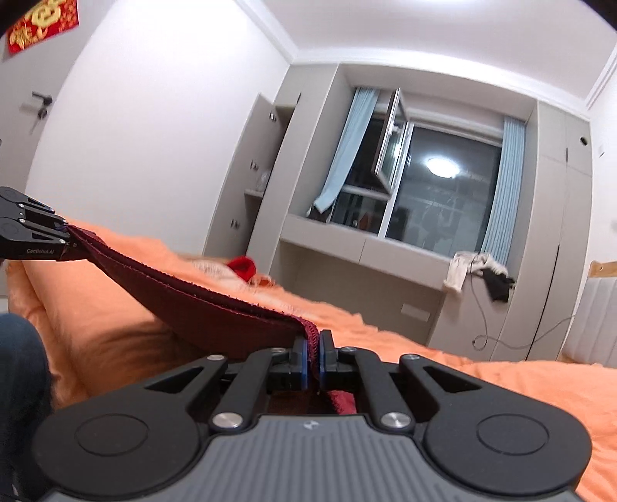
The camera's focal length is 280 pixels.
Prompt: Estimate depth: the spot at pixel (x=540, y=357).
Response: 145 centimeters.

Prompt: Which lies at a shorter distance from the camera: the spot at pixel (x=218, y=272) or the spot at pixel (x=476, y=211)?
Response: The spot at pixel (x=218, y=272) sits closer.

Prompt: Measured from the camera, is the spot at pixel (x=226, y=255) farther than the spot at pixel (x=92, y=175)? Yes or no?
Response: Yes.

